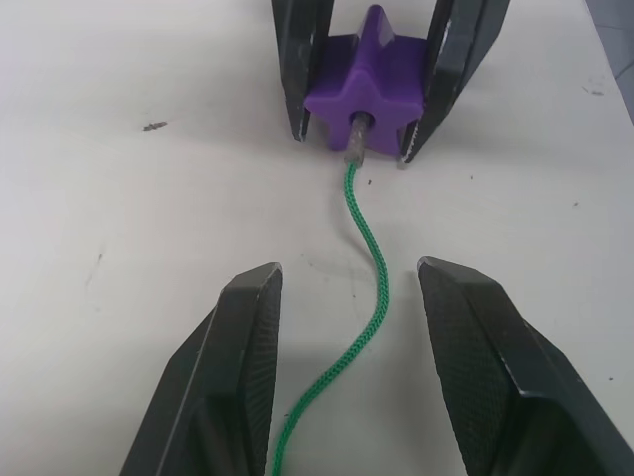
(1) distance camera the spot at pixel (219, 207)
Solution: 11.1cm, roughly.
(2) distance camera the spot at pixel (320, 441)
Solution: 8.5cm, roughly.
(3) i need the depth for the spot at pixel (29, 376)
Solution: The spot at pixel (29, 376) sits about 8.9cm away.
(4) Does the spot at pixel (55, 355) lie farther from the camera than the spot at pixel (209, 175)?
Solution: No.
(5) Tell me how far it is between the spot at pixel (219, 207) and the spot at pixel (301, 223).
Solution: 2.4cm or so.
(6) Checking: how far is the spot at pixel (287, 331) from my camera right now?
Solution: Estimated at 9.6cm.
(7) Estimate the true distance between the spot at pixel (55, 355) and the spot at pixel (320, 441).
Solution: ~6.4cm
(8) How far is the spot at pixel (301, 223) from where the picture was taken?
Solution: Approximately 11.0cm.
